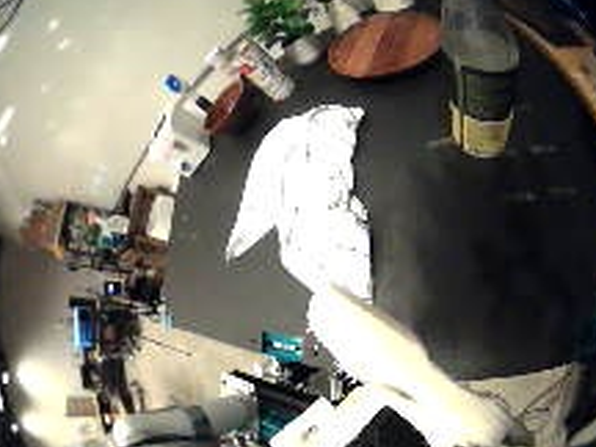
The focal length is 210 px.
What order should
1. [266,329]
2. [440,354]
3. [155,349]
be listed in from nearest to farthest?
[440,354] < [266,329] < [155,349]

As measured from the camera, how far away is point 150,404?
231.7 centimetres

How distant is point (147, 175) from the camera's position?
1.27 meters

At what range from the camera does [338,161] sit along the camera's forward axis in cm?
33.9

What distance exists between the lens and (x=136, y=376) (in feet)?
9.49

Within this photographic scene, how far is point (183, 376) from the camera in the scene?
1.86 meters

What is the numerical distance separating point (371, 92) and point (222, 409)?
0.75 m

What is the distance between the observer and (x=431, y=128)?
280mm

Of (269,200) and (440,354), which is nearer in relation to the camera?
(440,354)

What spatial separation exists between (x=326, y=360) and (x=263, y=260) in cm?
22.2

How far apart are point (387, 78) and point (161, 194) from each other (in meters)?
1.56

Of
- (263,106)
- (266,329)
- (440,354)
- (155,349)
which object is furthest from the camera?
(155,349)

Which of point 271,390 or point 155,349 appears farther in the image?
point 155,349

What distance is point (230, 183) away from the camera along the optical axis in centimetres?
57.2

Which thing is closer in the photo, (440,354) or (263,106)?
(440,354)

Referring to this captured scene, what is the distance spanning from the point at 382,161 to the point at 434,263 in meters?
0.17

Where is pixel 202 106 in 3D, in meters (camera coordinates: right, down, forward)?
(-0.306, -0.397, 0.610)

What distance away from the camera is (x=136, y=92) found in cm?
68.6

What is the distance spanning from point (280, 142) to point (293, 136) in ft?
0.18

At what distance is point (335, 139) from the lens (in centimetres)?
33.9

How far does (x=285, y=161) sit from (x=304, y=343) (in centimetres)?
32.5

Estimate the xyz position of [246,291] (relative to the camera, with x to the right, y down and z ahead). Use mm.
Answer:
(-107, 142, 420)

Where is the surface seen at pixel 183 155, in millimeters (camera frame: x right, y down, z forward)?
(-401, -250, 672)
